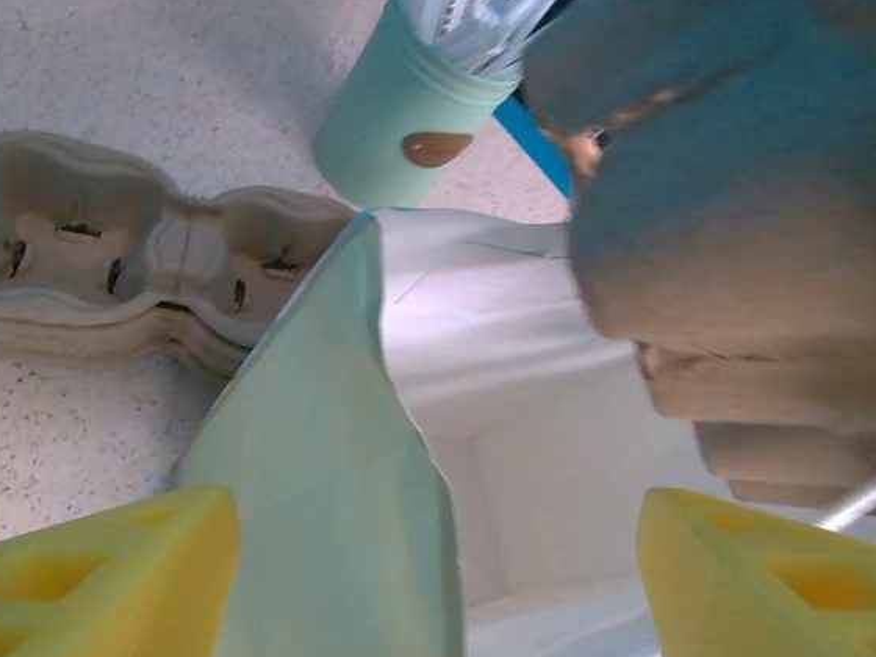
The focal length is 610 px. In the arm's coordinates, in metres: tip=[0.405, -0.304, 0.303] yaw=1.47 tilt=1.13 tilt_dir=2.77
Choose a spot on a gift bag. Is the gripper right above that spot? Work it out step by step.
Gift bag: pixel (445, 521)
Spot straight below the gripper: (152, 636)
Gap right in the image ≈ 0.014 m
Gap up in the image ≈ 0.005 m
Image right, in the arm's axes = (cos(yaw), sin(yaw)) = (cos(1.47), sin(1.47)) = (0.101, 0.995)
Image up, in the arm's axes = (-sin(yaw), cos(yaw)) = (-0.995, 0.101)
Move = gap right · image right + gap up · image up = 0.014 · (0.101, 0.995) + 0.005 · (-0.995, 0.101) = (-0.004, 0.014) m
New position = tip + move = (0.405, -0.304) + (-0.004, 0.014) = (0.401, -0.290) m
Distance to move = √((-0.004)² + 0.014²) = 0.015 m
Lined up (within 0.02 m)? 0.015 < 0.02, so yes
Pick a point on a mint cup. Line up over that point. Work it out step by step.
Mint cup: pixel (405, 113)
Spot straight below the gripper: (152, 636)
Gap right in the image ≈ 0.071 m
Gap up in the image ≈ 0.316 m
Image right, in the arm's axes = (cos(yaw), sin(yaw)) = (cos(1.47), sin(1.47)) = (0.101, 0.995)
Image up, in the arm's axes = (-sin(yaw), cos(yaw)) = (-0.995, 0.101)
Move = gap right · image right + gap up · image up = 0.071 · (0.101, 0.995) + 0.316 · (-0.995, 0.101) = (-0.307, 0.103) m
New position = tip + move = (0.405, -0.304) + (-0.307, 0.103) = (0.098, -0.201) m
Distance to move = √((-0.307)² + 0.103²) = 0.324 m
Lined up before the move (within 0.02 m)? 0.324 ≥ 0.02, so no
